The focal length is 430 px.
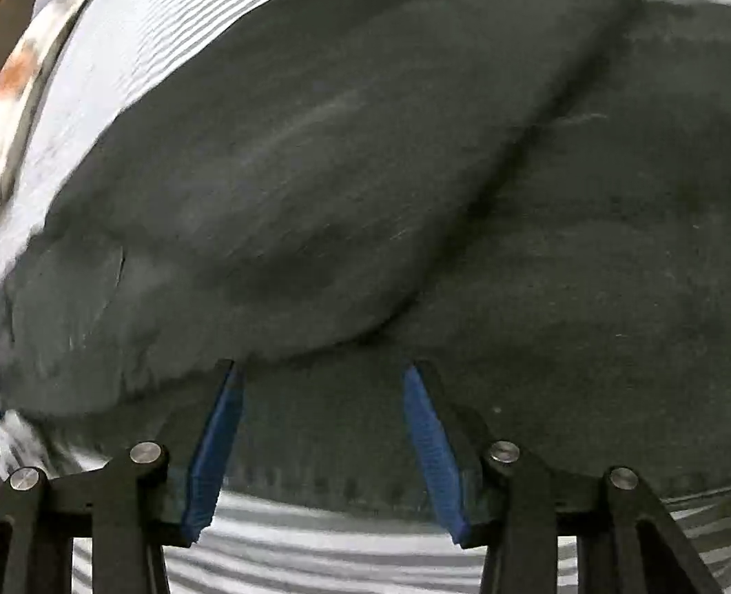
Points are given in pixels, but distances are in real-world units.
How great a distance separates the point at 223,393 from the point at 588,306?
0.346ft

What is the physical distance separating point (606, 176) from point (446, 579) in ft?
0.480

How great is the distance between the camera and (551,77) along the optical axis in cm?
12.3

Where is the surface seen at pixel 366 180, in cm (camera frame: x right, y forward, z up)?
(0.1, 15.2, 4.3)

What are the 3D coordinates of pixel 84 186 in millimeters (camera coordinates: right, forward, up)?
(-213, 263, 81)

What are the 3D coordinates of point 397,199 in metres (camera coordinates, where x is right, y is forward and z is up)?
(0.012, 0.148, 0.034)

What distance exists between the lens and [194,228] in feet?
0.629

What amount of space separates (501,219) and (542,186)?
0.018 m

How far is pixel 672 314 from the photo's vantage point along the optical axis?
104 millimetres

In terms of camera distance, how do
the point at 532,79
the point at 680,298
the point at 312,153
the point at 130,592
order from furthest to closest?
the point at 312,153, the point at 532,79, the point at 680,298, the point at 130,592

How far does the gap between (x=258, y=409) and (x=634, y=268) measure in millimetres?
149

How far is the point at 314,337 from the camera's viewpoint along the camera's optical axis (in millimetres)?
160

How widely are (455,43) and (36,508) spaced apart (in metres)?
0.187

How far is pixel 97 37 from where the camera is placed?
47.5 cm

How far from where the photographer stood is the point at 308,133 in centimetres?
16.4

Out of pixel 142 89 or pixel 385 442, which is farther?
pixel 142 89

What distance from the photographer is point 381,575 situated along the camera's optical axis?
0.139 metres

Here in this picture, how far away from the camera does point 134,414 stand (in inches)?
8.26

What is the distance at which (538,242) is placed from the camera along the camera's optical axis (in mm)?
125

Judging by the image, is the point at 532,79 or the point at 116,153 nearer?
the point at 532,79

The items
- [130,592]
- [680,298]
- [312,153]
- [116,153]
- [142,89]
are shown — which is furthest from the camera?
[142,89]

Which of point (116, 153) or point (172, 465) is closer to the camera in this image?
point (172, 465)

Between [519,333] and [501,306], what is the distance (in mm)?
10
